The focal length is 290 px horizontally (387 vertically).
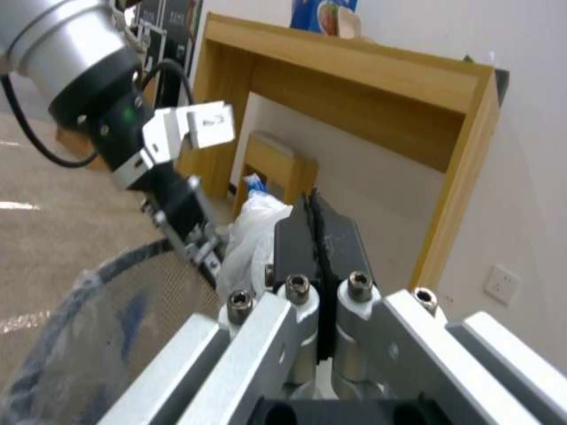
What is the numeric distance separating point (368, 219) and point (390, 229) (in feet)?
0.371

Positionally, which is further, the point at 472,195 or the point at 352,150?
the point at 352,150

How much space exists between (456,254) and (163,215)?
4.148 feet

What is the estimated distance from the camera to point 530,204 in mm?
1062

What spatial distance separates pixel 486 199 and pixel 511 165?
123 mm

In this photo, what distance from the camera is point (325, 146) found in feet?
5.161

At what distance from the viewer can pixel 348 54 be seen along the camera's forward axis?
3.229 feet

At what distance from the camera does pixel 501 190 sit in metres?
1.113

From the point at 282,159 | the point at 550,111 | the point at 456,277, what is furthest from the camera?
the point at 282,159

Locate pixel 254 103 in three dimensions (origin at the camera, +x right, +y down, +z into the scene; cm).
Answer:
(-20.9, -54.4, 187.6)

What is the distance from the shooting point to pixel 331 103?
1.350 m

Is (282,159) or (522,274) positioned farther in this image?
(282,159)

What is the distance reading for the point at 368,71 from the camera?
3.132 ft

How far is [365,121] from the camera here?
1290mm

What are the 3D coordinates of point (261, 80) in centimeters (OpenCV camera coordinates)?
(-14.0, -56.2, 161.0)

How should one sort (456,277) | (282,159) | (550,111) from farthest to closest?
(282,159) > (456,277) > (550,111)

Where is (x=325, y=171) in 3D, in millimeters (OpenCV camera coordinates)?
(219, -171, 1571)

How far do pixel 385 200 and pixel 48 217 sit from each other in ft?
4.623

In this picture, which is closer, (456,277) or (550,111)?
(550,111)

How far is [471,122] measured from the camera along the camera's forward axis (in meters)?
0.798

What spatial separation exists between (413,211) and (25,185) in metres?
1.690

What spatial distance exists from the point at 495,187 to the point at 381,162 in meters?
0.457

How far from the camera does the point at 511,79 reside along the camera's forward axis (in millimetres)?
1072
